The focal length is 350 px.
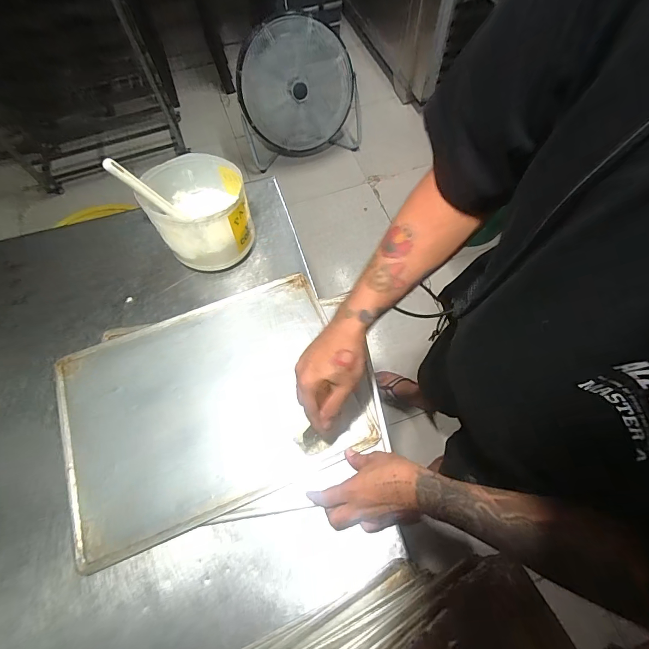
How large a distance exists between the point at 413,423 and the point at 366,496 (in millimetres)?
949

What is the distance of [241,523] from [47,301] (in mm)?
535

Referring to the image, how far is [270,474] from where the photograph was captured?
52.6 cm

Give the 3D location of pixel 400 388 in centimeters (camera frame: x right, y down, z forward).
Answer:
(28.9, 24.3, 133.2)

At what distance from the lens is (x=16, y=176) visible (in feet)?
5.798

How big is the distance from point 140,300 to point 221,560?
0.454 m

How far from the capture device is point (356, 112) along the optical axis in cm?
189.4

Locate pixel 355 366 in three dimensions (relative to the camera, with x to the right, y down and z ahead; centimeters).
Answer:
(3.8, 5.1, 43.1)

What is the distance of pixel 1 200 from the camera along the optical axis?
1.782m

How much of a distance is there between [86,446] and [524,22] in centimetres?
71.0

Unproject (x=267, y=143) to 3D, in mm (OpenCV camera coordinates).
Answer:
(-288, -912, 1771)

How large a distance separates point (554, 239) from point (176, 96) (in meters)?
2.425

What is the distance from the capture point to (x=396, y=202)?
175.9 cm

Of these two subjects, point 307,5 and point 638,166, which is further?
point 307,5

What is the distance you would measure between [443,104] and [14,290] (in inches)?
30.76

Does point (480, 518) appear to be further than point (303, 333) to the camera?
No

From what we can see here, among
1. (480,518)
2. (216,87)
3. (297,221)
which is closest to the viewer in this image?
(480,518)

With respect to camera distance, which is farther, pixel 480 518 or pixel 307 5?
pixel 307 5

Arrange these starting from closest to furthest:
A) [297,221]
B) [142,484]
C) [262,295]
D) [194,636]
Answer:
[194,636] → [142,484] → [262,295] → [297,221]

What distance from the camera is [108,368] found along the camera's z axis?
585 mm

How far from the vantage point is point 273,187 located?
0.771 m

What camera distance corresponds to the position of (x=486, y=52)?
296 mm

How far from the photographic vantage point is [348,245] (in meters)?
1.671
